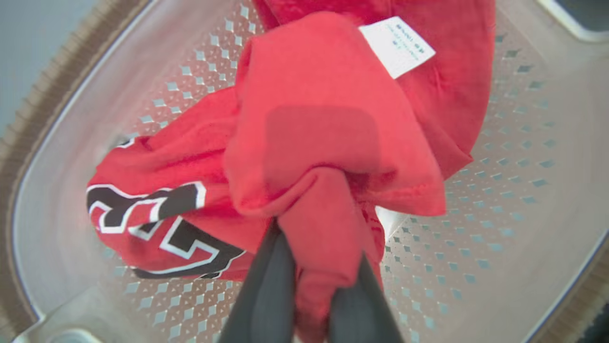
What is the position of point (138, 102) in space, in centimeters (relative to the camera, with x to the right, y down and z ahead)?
(-8.9, -3.2, 12.1)

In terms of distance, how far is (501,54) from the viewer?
0.495ft

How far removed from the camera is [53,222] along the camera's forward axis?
102 mm

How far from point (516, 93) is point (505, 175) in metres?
0.062

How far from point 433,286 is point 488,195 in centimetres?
8.5

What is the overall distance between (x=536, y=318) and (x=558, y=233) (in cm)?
5.1

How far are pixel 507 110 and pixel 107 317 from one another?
11.37 inches

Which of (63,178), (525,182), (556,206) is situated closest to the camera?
(63,178)

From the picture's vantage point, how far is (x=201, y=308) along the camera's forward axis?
158 mm

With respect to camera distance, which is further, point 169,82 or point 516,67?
point 516,67

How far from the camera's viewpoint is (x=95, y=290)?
113 mm

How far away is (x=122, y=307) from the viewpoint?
121 mm

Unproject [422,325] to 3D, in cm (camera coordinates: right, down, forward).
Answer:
(8.1, 11.3, 15.6)

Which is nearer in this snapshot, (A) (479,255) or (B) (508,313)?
(B) (508,313)

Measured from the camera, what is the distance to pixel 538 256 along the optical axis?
5.12 inches

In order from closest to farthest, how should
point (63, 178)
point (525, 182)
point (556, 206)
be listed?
point (63, 178)
point (556, 206)
point (525, 182)

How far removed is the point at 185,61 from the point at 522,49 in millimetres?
202

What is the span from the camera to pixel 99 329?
106 mm

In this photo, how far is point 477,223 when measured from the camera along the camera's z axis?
0.179 m

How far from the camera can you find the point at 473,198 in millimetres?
196

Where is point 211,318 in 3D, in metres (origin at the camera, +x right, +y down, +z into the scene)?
(-0.066, 0.109, 0.159)

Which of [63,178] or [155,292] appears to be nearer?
[63,178]

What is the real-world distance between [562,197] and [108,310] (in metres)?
0.269
